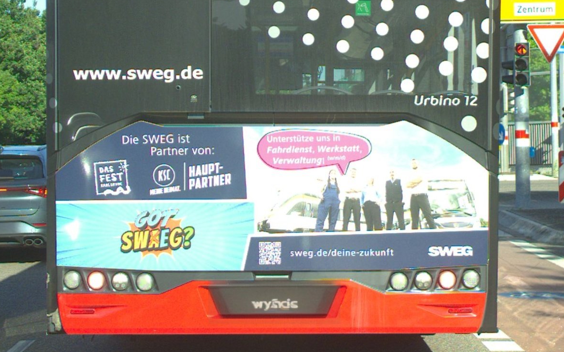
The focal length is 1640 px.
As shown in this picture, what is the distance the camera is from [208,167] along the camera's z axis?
9.04 m

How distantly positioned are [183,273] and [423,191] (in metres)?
1.40

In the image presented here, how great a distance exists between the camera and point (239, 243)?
9.09 metres

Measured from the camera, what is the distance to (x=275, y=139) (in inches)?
355

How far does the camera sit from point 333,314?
9.07m

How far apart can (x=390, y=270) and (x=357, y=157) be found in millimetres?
648

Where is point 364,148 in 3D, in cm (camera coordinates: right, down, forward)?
(45, -15, 908)

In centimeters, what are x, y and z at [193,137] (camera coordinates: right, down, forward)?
(-49, -21, 910)

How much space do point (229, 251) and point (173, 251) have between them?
12.2 inches

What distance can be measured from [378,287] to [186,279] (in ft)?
3.50

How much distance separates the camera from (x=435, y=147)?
29.7ft

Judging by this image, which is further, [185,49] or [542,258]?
[542,258]

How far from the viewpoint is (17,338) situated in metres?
12.6

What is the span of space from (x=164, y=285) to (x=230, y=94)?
43.7 inches

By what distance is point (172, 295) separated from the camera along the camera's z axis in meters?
9.01

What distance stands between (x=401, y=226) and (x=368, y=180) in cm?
31

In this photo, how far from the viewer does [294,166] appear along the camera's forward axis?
943 centimetres

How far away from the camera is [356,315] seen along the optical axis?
29.8 ft

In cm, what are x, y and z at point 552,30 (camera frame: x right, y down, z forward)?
(505, -270, 3058)

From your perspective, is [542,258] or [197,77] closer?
[197,77]
